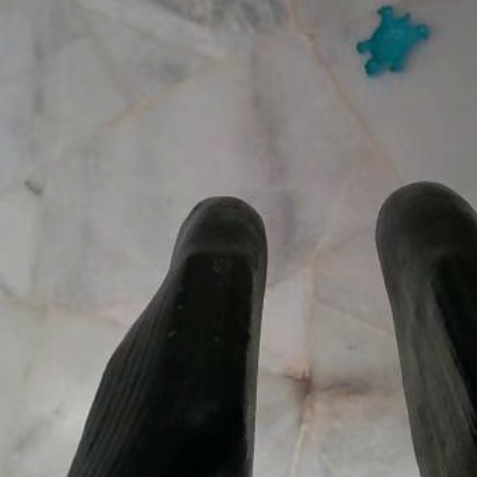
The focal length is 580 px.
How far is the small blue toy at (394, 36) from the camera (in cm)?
75.2
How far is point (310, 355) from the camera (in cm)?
70.7
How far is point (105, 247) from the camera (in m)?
0.800
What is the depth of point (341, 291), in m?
0.714
